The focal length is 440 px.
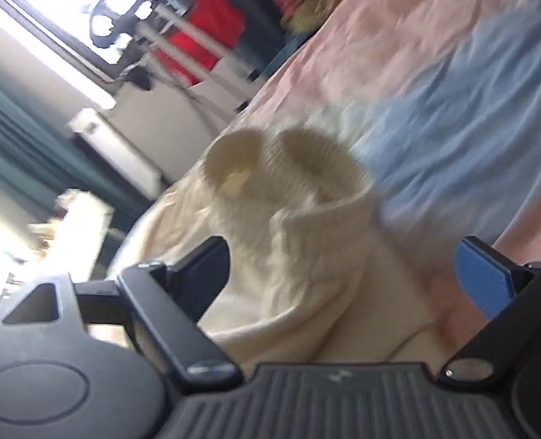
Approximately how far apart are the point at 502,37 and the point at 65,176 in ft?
7.139

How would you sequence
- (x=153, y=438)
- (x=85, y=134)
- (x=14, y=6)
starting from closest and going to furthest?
(x=153, y=438), (x=85, y=134), (x=14, y=6)

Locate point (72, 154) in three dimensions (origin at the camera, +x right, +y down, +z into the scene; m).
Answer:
(-0.997, -0.279, 2.023)

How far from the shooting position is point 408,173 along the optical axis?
34.6 centimetres

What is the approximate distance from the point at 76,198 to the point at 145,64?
720 mm

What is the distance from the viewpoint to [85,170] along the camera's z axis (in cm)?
207.3

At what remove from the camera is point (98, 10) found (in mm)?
1101

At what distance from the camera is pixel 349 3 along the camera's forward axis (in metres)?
0.575

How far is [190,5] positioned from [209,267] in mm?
1377

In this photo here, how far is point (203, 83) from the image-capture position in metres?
1.455

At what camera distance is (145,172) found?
4.805 feet

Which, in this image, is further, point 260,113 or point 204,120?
point 204,120

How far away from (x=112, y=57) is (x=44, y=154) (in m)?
0.603

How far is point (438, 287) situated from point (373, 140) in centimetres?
19.8

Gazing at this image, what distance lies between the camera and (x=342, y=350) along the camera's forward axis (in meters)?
0.255

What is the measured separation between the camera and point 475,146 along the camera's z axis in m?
0.297

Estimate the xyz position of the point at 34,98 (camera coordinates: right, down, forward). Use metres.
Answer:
(-1.214, -0.546, 1.939)

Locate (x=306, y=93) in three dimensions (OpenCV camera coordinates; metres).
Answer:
(0.047, -0.171, 0.580)

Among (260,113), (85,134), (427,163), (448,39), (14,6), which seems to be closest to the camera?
(427,163)

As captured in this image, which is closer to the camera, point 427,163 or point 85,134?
point 427,163

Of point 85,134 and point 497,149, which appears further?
point 85,134

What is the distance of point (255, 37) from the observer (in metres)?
1.523

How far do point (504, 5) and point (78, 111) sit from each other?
206.1 centimetres
